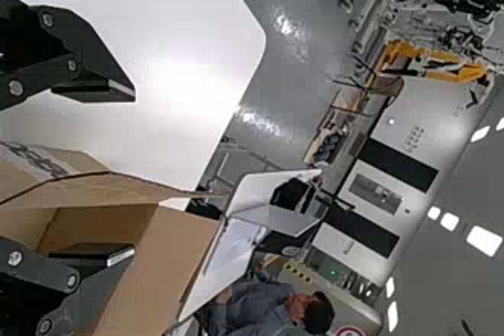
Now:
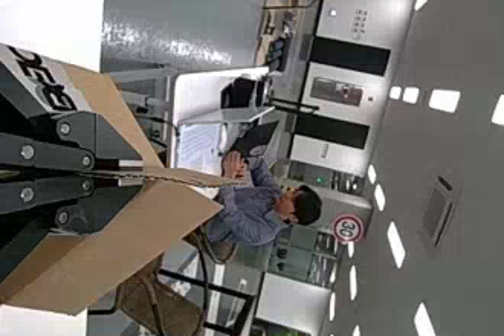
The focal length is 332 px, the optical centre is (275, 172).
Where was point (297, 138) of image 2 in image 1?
[324, 226]
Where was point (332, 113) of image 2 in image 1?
[364, 213]
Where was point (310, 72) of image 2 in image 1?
[355, 168]
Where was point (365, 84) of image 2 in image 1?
[406, 195]
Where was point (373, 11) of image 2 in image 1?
[430, 131]
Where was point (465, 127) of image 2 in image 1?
[501, 277]
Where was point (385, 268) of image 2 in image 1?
out of view
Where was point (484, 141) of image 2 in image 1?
out of view
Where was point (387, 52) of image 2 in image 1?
[434, 172]
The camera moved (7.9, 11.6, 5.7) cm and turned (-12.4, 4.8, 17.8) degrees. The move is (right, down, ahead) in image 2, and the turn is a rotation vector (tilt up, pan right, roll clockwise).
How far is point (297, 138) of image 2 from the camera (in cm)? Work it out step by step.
Same point in image 1: (324, 226)
Lens distortion: small
Corrected for the turn = (324, 226) rotated by (12.4, -4.8, -17.8) degrees = (299, 142)
Shift in y = 142 − 138 = 4 px, too small to triangulate
Depth by eye ≈ 1053.1 cm
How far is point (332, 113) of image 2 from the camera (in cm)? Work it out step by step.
Same point in image 1: (364, 213)
Lens distortion: small
Corrected for the turn = (364, 213) rotated by (12.4, -4.8, -17.8) degrees = (333, 117)
Shift in y = 117 − 113 = 4 px, too small to triangulate
Depth by eye ≈ 1008.1 cm
